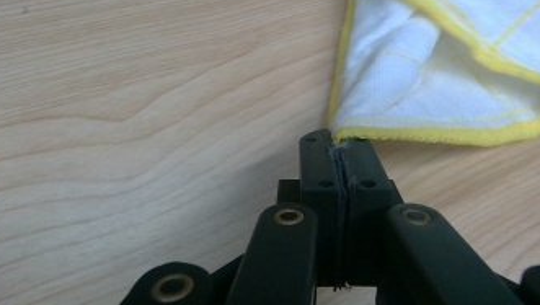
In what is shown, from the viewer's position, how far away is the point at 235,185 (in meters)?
0.128

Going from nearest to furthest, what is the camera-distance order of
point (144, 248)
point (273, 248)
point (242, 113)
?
1. point (273, 248)
2. point (144, 248)
3. point (242, 113)

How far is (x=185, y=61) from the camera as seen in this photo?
0.499ft

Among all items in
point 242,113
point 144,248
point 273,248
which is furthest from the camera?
point 242,113

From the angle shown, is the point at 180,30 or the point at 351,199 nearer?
the point at 351,199

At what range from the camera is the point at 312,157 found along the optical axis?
89mm

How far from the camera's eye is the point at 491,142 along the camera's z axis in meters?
0.129

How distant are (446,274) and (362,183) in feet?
0.089

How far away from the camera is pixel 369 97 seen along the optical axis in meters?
0.118

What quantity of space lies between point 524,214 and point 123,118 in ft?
0.510

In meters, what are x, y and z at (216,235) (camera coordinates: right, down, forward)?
(-0.018, 0.028, 0.120)

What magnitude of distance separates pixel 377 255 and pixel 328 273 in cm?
1.1

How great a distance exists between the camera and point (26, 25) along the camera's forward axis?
158mm

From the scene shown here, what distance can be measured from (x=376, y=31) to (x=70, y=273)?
139 millimetres

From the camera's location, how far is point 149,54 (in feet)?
0.503

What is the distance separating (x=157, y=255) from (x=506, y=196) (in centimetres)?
12.7

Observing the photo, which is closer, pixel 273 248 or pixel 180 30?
pixel 273 248

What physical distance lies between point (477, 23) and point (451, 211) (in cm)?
8.5

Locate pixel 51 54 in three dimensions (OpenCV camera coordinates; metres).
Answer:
(-0.089, -0.040, 0.152)

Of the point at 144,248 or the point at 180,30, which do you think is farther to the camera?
the point at 180,30

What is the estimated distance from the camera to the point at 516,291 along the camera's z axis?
0.056 meters

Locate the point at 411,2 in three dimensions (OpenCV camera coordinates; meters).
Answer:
(0.059, -0.062, 0.142)

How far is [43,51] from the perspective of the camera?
0.500 feet
